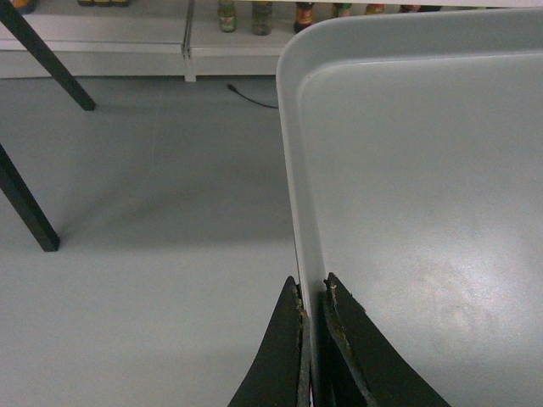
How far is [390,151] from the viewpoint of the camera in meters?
0.13

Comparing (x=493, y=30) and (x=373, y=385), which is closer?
(x=373, y=385)

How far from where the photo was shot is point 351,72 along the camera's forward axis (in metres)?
0.15

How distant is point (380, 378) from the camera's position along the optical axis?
63 mm

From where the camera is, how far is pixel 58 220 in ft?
3.30

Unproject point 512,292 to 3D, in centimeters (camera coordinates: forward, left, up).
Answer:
(10.4, -7.3, -2.6)

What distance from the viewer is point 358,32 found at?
14.6cm

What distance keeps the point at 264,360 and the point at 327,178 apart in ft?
0.25

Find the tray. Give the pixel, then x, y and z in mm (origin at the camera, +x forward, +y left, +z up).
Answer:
(424, 170), at (127, -56, 15)

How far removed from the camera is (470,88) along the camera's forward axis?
0.484ft

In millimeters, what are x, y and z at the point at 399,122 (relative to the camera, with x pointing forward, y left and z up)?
(140, -51, 36)

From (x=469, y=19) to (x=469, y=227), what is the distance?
9.8cm

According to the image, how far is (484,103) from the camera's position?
0.470 feet

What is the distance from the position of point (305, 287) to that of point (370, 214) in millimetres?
41

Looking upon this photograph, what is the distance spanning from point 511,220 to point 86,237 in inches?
42.22

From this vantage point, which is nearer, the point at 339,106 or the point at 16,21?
the point at 339,106

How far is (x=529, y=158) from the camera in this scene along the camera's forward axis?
12.9 cm

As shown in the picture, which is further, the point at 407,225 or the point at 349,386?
the point at 407,225
